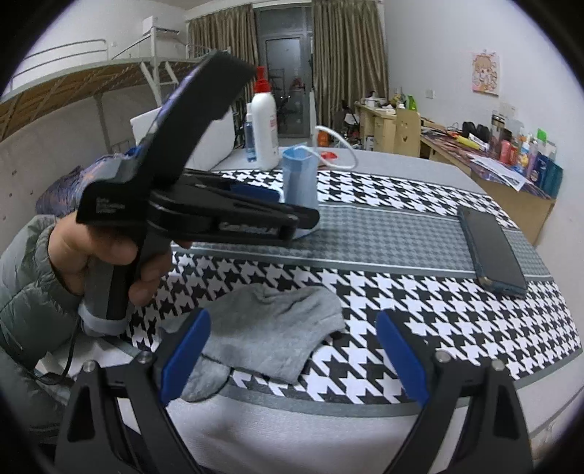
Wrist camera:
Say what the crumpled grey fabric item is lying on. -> the black-and-white patterned table
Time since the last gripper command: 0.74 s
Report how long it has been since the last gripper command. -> 0.74 s
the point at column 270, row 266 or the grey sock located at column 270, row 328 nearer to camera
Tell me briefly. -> The grey sock located at column 270, row 328, I think.
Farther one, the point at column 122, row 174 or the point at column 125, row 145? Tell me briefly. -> The point at column 125, row 145.
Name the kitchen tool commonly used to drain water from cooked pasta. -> a colander
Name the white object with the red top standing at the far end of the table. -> a bottle
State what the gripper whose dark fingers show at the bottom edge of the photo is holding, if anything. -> nothing
